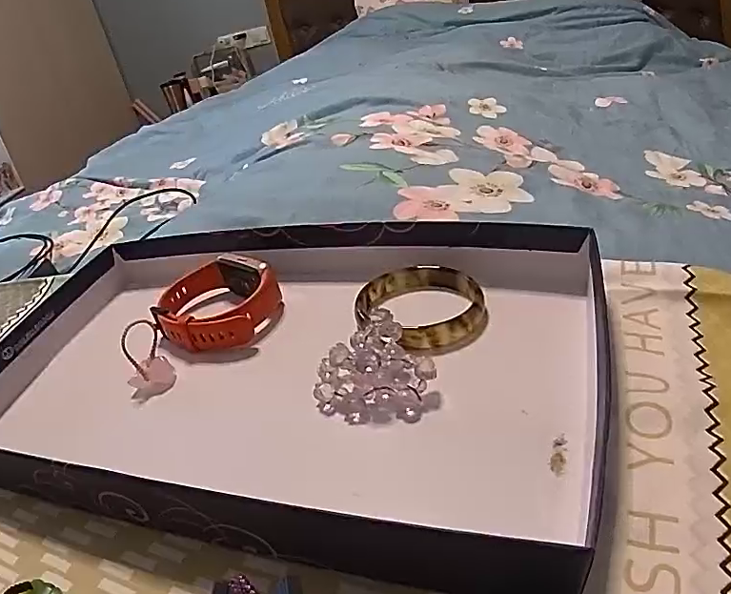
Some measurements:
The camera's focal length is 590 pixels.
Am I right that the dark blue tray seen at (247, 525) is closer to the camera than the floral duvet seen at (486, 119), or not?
Yes.
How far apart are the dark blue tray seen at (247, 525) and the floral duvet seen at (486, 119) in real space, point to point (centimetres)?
77.3 cm.
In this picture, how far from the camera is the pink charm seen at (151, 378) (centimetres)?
26.3 cm.
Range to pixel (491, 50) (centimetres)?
142.5 cm.
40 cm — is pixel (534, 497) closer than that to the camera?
Yes.
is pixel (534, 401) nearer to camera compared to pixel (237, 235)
Yes.
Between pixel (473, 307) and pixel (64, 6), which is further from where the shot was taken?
Pixel (64, 6).
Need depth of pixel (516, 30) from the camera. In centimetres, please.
162.7 cm.
